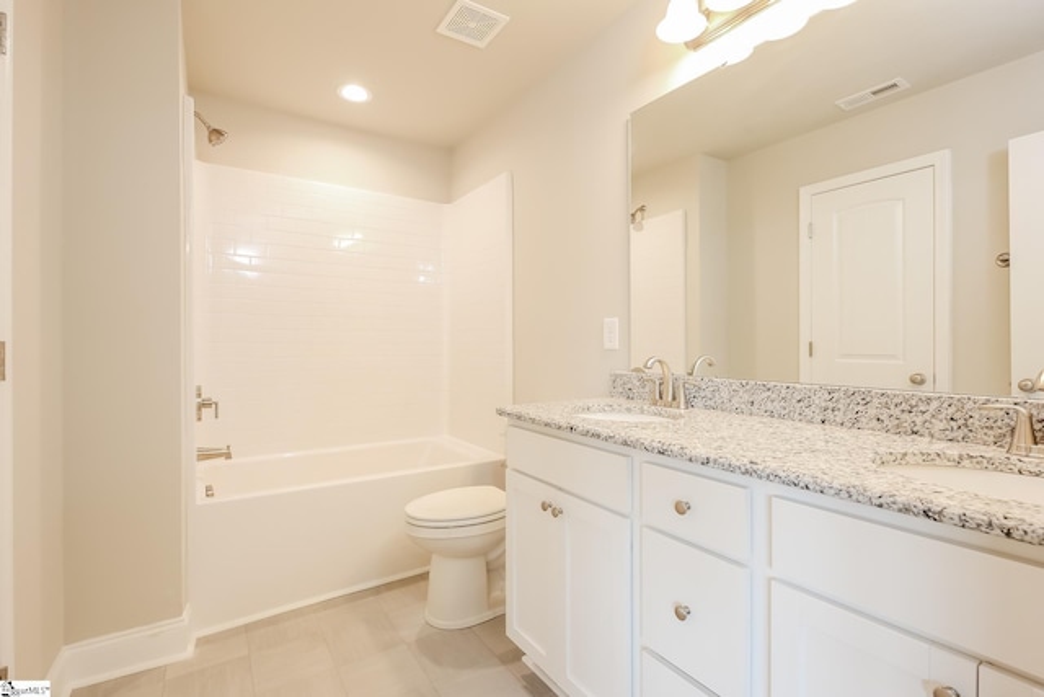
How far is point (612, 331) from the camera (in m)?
2.00
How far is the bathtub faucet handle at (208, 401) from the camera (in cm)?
224.2
